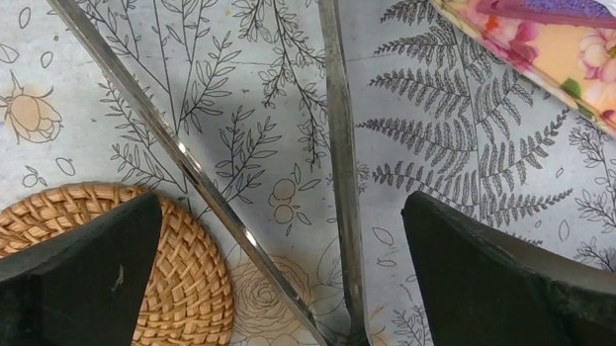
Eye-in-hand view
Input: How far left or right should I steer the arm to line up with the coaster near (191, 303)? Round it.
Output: left: 4 centimeters
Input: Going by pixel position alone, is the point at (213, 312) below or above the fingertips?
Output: below
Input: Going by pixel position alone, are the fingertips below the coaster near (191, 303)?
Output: no
